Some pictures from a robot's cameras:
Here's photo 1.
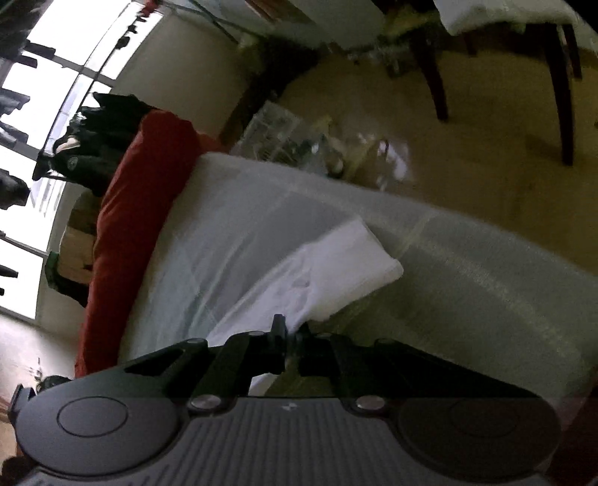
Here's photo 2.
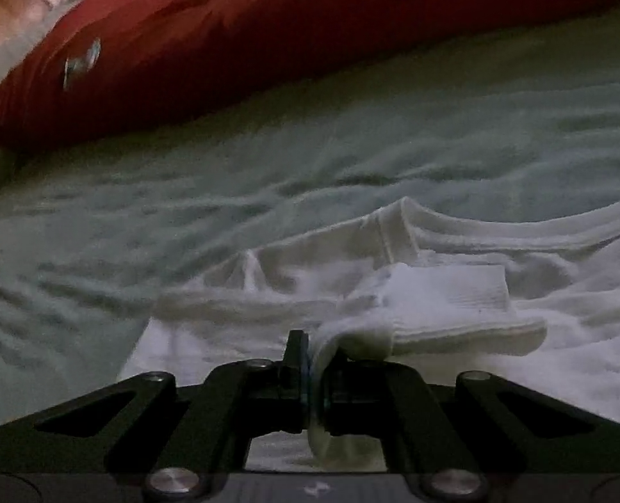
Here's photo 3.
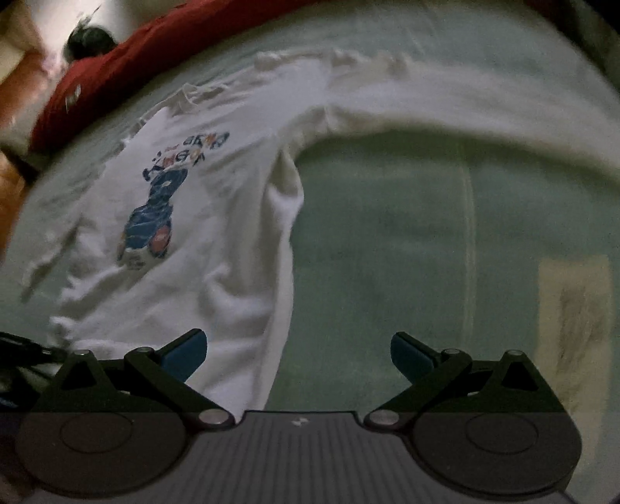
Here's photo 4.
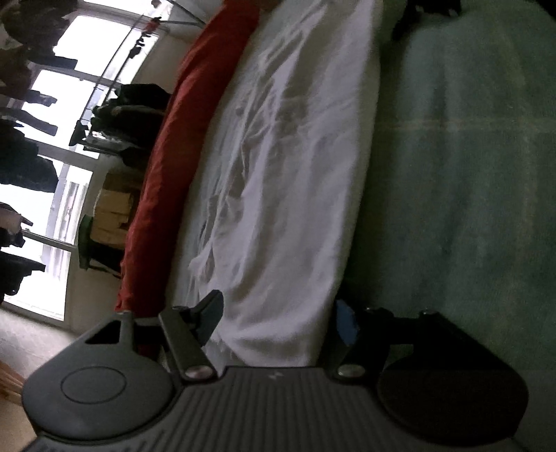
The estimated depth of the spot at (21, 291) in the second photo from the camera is 52.9 cm.
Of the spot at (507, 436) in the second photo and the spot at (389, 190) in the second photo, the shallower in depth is the spot at (507, 436) in the second photo.
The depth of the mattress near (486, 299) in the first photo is 11.7 cm.
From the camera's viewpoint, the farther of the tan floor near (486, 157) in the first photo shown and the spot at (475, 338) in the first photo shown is the tan floor near (486, 157) in the first photo shown.
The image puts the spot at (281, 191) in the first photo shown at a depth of 28.0 cm.
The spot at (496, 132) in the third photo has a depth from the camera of 17.7 cm.
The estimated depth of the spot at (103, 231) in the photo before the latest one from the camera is 32.8 cm.
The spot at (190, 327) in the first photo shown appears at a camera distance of 30.7 cm.
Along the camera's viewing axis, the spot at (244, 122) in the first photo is 213.2 cm out.
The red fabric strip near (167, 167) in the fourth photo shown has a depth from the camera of 52.7 cm.
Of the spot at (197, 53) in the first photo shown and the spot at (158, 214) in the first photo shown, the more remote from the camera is the spot at (197, 53) in the first photo shown.
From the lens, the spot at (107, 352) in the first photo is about 60.2 cm away.
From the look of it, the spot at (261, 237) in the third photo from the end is 38.3 cm from the camera.
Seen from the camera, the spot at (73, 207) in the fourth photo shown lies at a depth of 162.2 cm.
